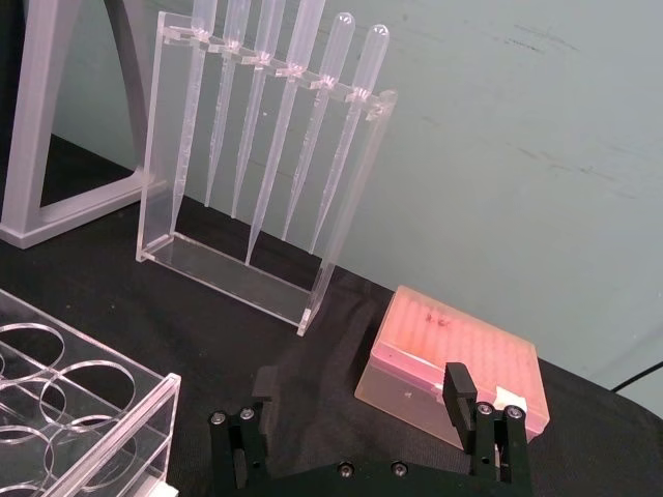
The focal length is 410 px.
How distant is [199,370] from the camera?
0.907 ft

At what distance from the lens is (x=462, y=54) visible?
1.993 ft

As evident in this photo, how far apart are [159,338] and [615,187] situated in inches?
26.88

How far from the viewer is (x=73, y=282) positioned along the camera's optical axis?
30.7 centimetres

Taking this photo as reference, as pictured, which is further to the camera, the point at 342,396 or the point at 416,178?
the point at 416,178

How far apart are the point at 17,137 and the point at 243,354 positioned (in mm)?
224

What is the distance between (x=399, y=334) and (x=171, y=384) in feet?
0.529

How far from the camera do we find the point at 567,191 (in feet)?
2.159

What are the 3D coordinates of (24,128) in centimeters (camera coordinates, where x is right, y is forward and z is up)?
(-21.6, 28.5, 8.5)

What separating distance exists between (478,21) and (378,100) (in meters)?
0.438

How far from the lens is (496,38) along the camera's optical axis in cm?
58.6

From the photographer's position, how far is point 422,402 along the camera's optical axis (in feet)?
0.921

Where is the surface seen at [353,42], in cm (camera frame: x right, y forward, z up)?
(3.5, 62.0, 31.6)

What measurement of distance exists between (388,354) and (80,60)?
90.3 centimetres

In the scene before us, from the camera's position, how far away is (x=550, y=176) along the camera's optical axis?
65.7 cm

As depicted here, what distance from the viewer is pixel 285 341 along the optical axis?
319 mm

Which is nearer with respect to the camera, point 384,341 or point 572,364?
point 384,341

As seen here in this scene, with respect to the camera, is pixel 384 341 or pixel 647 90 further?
pixel 647 90

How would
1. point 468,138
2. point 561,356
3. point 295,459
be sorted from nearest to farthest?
point 295,459
point 468,138
point 561,356

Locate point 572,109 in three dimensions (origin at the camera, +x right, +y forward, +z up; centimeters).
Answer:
(36.0, 60.2, 20.9)

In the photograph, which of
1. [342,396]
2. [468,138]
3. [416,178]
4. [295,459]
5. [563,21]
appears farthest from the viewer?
[416,178]

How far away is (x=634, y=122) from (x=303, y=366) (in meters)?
0.604

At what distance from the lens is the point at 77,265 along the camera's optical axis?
0.321m
